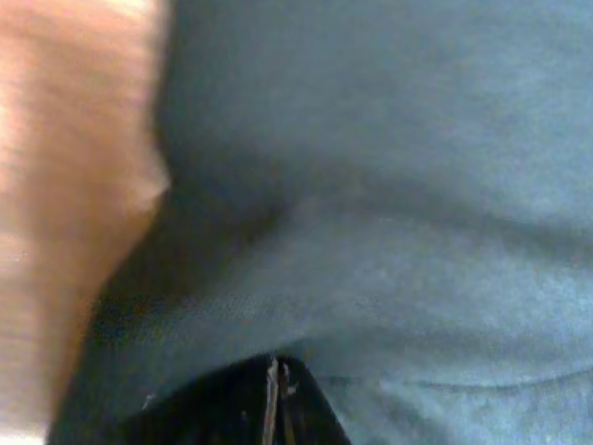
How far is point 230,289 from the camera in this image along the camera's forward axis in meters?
0.100

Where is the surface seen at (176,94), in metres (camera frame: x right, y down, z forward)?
(-0.022, -0.024, 0.093)

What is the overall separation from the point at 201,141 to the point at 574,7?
8.6cm

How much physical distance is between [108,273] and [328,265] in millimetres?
43

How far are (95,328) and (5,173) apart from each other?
0.032m

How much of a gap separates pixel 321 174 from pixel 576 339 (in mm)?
76

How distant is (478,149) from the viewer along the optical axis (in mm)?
112

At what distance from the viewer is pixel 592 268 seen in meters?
0.124

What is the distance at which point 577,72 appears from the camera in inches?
4.56

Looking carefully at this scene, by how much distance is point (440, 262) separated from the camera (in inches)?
4.40

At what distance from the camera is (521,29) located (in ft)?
0.358

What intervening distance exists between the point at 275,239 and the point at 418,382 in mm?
48

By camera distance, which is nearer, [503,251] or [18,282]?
[18,282]

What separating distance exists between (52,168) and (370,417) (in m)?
0.084

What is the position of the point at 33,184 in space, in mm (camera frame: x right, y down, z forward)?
(-46, -7, 88)

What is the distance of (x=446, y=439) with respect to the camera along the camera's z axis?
121mm

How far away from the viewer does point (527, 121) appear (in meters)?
0.115

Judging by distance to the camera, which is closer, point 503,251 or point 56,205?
point 56,205

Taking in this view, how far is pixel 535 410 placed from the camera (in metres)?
0.127

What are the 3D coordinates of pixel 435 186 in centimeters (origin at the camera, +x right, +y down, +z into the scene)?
(3.0, -0.8, 11.0)

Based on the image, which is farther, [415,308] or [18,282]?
[415,308]
